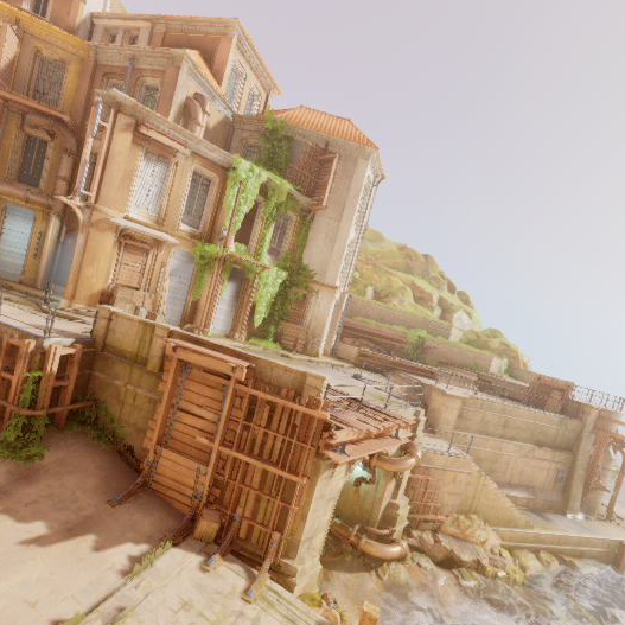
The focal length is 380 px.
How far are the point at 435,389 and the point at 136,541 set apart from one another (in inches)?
621

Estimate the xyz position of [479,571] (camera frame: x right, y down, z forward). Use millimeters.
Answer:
(7627, 11793, 16455)

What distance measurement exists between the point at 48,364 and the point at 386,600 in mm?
13866

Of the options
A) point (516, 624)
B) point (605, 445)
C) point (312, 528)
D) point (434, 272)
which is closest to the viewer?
point (312, 528)

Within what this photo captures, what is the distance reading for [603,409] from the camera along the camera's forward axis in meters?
24.0

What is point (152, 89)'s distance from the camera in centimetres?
2038

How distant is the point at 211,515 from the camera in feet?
33.4

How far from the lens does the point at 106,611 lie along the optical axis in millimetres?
7212

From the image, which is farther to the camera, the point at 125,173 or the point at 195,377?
the point at 125,173

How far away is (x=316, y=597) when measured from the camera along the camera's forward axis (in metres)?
10.1

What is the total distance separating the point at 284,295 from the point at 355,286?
37.8ft

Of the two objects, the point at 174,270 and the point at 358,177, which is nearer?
the point at 174,270

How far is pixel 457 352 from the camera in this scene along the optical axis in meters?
28.6

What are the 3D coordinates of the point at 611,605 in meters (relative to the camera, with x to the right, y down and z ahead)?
(15.46, 15.15, 18.49)

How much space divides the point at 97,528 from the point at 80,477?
6.57 ft

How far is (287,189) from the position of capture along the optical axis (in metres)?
21.4

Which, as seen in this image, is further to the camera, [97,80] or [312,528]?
[97,80]

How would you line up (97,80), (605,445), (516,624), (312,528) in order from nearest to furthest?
1. (312,528)
2. (516,624)
3. (97,80)
4. (605,445)

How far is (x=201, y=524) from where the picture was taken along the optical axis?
32.4 feet

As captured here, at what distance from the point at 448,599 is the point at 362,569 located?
12.5 feet

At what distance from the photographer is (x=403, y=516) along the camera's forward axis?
15.7 meters

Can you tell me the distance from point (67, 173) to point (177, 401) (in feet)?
51.4

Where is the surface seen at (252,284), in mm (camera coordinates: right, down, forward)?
(-3421, -1561, 21737)
